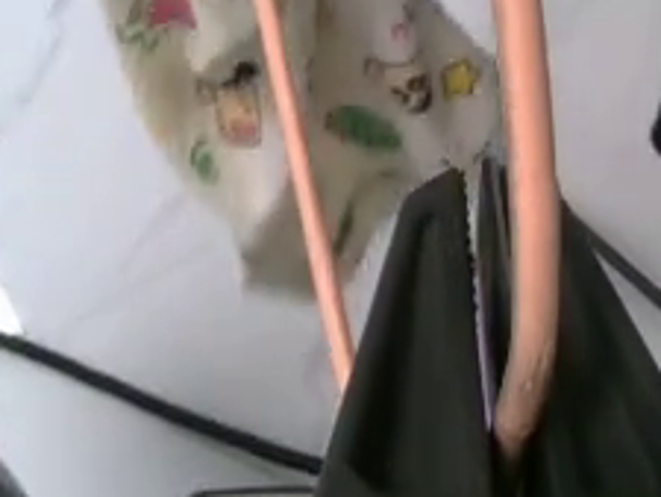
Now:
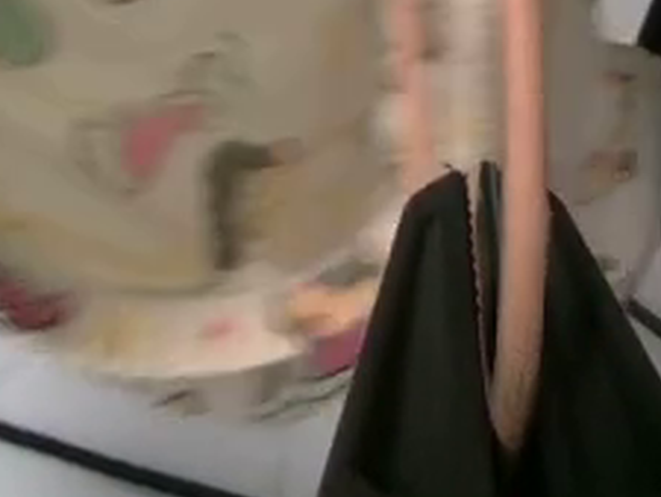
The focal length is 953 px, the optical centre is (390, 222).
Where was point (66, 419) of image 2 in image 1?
[127, 361]
